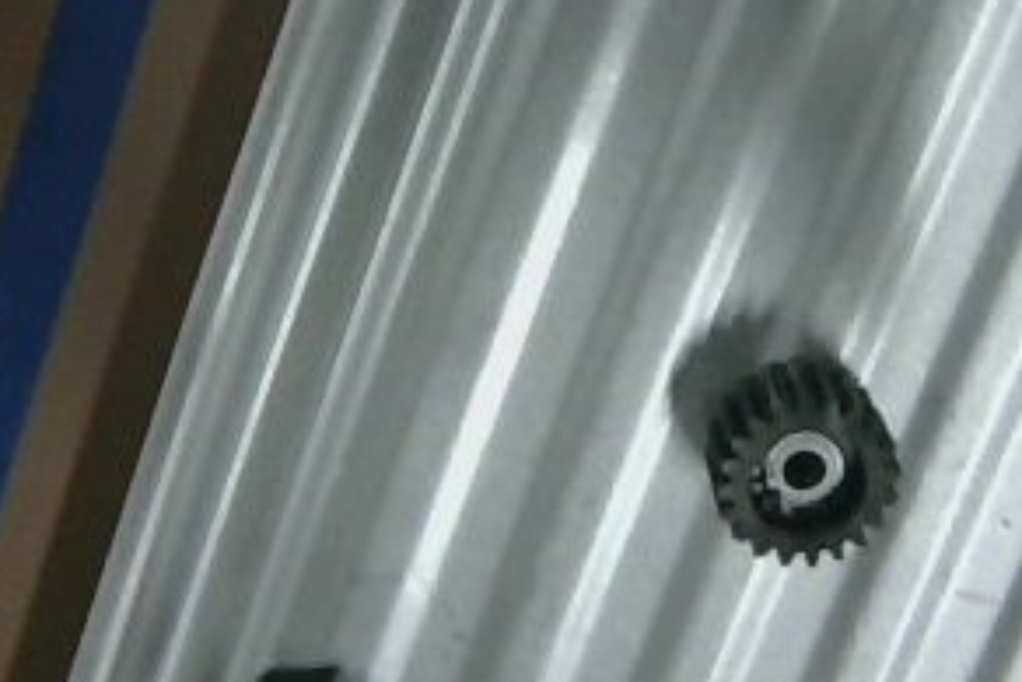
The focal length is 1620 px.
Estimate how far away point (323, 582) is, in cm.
19.6
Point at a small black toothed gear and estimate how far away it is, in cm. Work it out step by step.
Pixel: (803, 466)
Endpoints: (750, 380), (849, 545)
Apparent size = √((849 - 750)² + (545 - 380)²) = 192 px
Actual size ≈ 2.2 cm
Depth = focal length × actual size / apparent size = 1620 × 2.2 / 192 = 18.6 cm
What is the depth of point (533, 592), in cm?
19.8
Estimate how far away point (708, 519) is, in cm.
19.7
